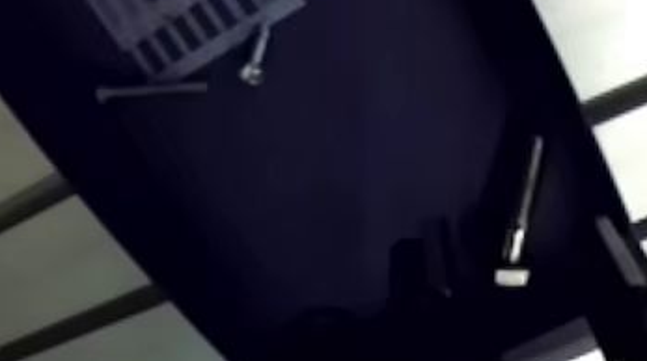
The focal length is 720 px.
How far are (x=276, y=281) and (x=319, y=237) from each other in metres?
0.022

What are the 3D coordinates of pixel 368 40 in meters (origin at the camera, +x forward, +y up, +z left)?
(0.189, 0.038, -0.012)

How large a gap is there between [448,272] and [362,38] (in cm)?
7.1

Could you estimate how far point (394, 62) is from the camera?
0.192 meters

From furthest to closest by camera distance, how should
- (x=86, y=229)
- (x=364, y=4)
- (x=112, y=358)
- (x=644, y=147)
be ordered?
(x=112, y=358) > (x=86, y=229) > (x=644, y=147) > (x=364, y=4)

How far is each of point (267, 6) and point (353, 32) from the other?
0.024 m

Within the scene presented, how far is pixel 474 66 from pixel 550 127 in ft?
0.096

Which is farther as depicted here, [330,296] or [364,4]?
[330,296]

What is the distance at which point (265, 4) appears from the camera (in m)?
0.185

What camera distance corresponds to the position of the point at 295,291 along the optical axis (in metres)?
0.230

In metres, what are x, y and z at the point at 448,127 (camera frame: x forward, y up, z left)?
(0.201, 0.015, -0.035)

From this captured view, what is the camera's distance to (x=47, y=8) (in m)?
0.184

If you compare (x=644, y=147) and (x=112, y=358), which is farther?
(x=112, y=358)

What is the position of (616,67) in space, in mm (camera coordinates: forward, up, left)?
(196, 33, -85)

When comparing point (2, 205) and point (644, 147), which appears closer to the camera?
point (644, 147)

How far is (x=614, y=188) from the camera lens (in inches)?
7.41

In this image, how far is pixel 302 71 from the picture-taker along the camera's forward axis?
19.4 cm

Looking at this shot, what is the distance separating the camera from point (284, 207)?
215 millimetres

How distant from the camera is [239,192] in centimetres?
21.3

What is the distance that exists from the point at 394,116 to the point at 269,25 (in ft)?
0.142

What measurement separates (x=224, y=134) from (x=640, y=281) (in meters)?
0.120

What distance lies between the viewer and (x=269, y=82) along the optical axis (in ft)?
0.643

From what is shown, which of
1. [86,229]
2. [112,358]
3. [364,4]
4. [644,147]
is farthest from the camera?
[112,358]
